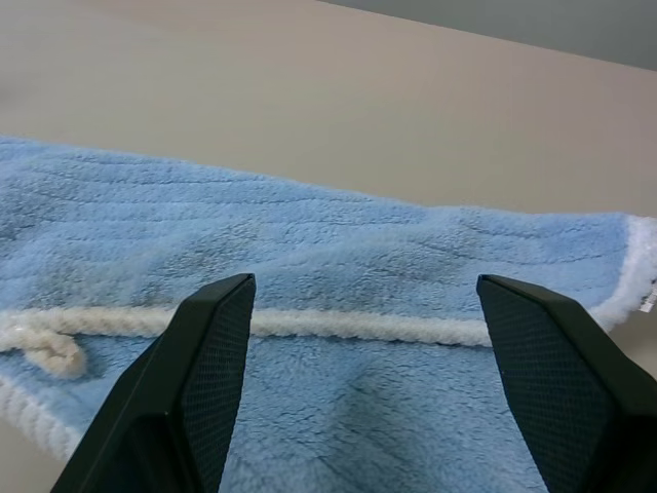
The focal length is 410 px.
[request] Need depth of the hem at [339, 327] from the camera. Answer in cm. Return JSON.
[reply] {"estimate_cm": 14.3}
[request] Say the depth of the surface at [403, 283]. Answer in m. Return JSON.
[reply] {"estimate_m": 0.156}
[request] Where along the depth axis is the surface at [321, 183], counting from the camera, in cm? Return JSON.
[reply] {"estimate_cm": 21.3}
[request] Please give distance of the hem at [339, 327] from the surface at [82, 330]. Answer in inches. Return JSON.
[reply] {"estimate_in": 3.5}
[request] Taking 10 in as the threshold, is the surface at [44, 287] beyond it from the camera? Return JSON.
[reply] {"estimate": false}
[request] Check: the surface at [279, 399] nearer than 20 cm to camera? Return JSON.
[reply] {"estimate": true}
